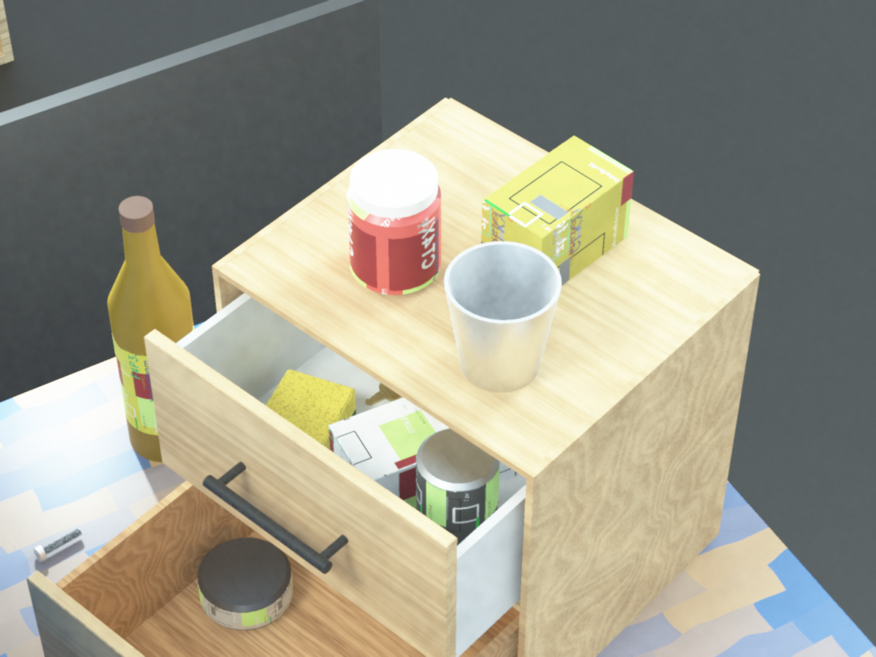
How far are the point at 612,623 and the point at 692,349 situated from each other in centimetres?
30.3

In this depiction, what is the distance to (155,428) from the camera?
1948 mm

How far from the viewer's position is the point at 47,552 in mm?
1896

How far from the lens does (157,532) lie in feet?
5.843

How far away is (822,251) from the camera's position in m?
3.362

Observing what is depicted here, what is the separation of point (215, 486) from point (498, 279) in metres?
0.282

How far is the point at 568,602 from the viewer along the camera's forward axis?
1706mm

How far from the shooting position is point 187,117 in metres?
2.285

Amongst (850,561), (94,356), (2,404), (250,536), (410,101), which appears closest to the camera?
(250,536)

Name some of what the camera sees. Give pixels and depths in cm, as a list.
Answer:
- cup [501,296]: 160.0 cm
- jar [394,222]: 159.9 cm

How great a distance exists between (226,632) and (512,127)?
189.1cm

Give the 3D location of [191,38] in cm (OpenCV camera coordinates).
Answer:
(-45.6, -53.7, 376.2)

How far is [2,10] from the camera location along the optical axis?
363.4cm

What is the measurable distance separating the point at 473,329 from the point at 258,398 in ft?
1.106

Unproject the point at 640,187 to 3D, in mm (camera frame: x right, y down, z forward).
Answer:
(346, -240, 3472)

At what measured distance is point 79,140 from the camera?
7.299 ft

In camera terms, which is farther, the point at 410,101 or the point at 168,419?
the point at 410,101

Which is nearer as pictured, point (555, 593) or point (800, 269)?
point (555, 593)
